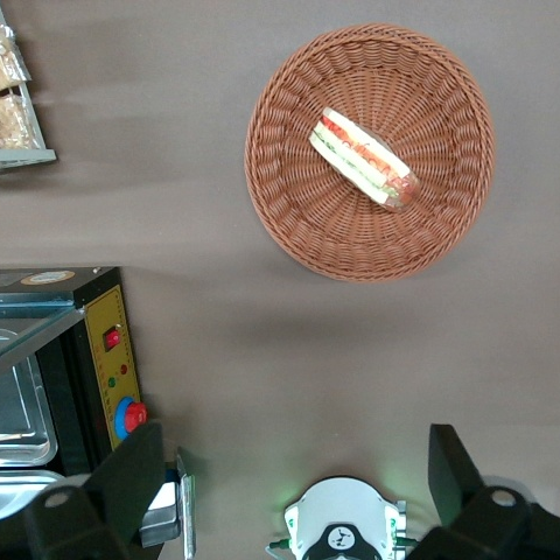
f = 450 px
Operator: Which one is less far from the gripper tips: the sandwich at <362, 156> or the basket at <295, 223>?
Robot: sandwich
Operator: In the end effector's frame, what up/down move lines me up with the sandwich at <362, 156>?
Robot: up by 136 mm
